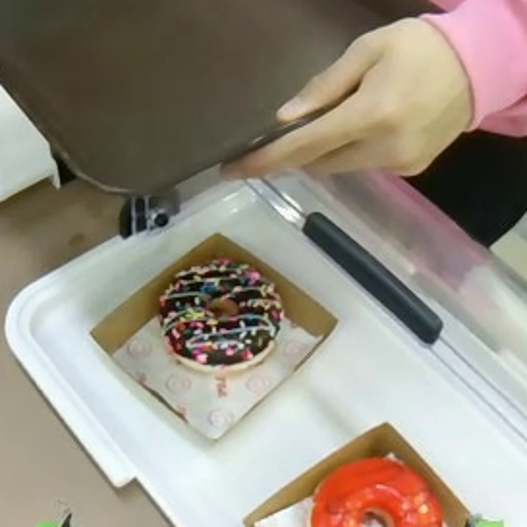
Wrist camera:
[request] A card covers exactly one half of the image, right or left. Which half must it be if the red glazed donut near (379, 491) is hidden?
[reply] Right
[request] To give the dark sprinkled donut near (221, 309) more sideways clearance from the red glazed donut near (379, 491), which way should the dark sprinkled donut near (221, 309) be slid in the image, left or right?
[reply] Left
